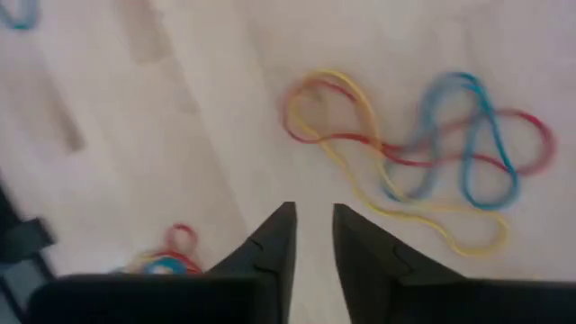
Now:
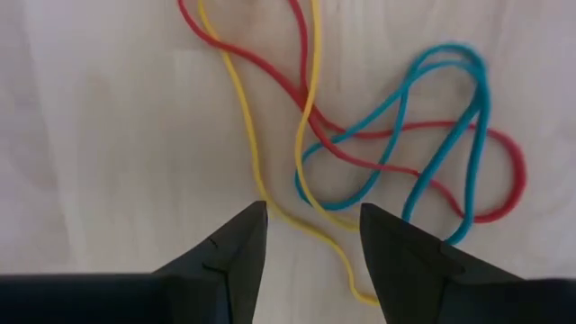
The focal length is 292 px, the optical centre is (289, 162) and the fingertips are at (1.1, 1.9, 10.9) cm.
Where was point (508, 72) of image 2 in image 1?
[496, 74]
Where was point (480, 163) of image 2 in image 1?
[502, 139]
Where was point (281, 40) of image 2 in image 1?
[349, 118]
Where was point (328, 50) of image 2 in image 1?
[376, 109]
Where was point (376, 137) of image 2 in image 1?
[425, 147]
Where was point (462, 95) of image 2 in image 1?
[471, 99]
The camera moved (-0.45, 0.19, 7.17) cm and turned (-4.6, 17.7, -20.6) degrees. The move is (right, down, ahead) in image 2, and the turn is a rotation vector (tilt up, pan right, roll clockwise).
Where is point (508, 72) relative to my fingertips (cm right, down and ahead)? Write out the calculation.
Match in image 1: (496, 74)
Lens distortion: small
Without the rotation = (496, 74) rotated by (4.6, -17.7, 20.6) degrees = (403, 118)
Shift in x = 403 - 508 = -105 px
Pixels from centre = 403 - 289 = 114 px
Depth = (focal length · move right - pixels from centre · move ahead) / shift = (292 · (-0.45) - 114 · 7.17) / (-105) = (-131.4 - 817.38) / (-105) = -948.78 / (-105) = 9.0 cm
Right of the camera = (x - centre x) · depth / focal length = (508 - 289) · 9.0 / 292 = 6.8 cm
Down from the camera = (y - centre y) · depth / focal length = (72 - 162) · 9.0 / 292 = -2.8 cm
Offset = (right, down, depth) - fingertips = (6.8, -2.8, 9.0) - (1.1, 1.9, 10.9) = (5.7, -4.7, -1.9) cm
Between the fingers? no
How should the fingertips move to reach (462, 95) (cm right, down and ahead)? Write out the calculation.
Match in image 1: (471, 99)
Lens distortion: small
Without the rotation = (471, 99) rotated by (4.6, -17.7, 20.6) degrees = (378, 130)
Shift in x = 378 - 462 = -84 px
Pixels from centre = 378 - 289 = 89 px
Depth = (focal length · move right - pixels from centre · move ahead) / shift = (292 · (-0.45) - 89 · 7.17) / (-84) = (-131.4 - 638.13) / (-84) = -769.53 / (-84) = 9.2 cm
Right of the camera = (x - centre x) · depth / focal length = (462 - 289) · 9.2 / 292 = 5.5 cm
Down from the camera = (y - centre y) · depth / focal length = (95 - 162) · 9.2 / 292 = -2.1 cm
Offset = (right, down, depth) - fingertips = (5.5, -2.1, 9.2) - (1.1, 1.9, 10.9) = (4.4, -4.0, -1.7) cm
Between the fingers? no
